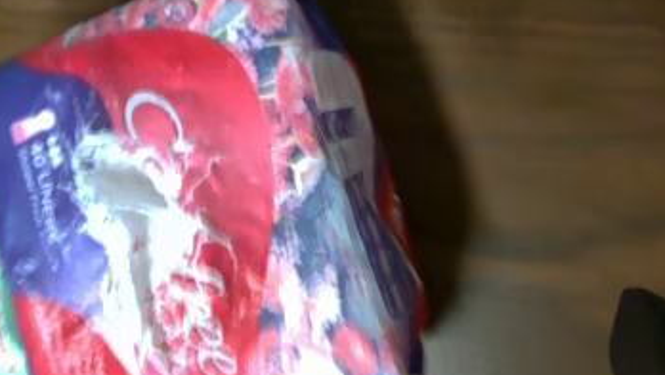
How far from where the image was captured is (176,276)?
159 mm

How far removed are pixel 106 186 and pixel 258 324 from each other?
5.3 centimetres

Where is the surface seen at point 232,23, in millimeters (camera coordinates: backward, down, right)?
(-157, -43, -26)

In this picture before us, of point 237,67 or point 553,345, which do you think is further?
point 553,345

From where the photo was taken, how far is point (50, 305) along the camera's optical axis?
0.583ft

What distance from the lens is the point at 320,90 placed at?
0.159 metres

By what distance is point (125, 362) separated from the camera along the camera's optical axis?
17.1cm

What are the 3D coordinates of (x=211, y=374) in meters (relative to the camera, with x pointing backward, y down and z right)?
(-0.166, 0.049, -0.032)

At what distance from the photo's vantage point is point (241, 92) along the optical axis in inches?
6.15

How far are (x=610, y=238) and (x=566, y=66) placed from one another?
0.053 metres

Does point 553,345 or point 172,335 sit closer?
point 172,335

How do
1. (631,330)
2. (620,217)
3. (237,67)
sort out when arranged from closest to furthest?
(631,330)
(237,67)
(620,217)

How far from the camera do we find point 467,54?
0.642 feet

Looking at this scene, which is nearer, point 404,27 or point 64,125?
point 64,125

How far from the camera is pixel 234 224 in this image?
15.9cm

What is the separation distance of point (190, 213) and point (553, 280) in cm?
11.5

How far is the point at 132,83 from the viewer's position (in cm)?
16.1

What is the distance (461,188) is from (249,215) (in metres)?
0.077

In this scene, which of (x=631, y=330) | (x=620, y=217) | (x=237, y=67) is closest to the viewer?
(x=631, y=330)

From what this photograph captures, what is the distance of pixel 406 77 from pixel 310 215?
6.8 centimetres

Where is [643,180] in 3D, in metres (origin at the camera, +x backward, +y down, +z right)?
(-0.191, -0.002, 0.091)

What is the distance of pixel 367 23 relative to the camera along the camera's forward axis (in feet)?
0.659

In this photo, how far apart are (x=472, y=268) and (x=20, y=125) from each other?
147mm
